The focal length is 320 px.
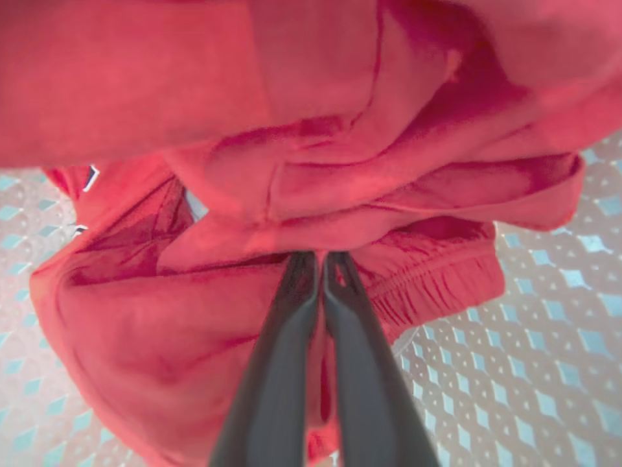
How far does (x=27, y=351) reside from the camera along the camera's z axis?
13.9 cm

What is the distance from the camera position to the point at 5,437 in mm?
120

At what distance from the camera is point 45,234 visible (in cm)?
14.6

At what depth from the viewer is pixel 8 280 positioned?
0.441 feet
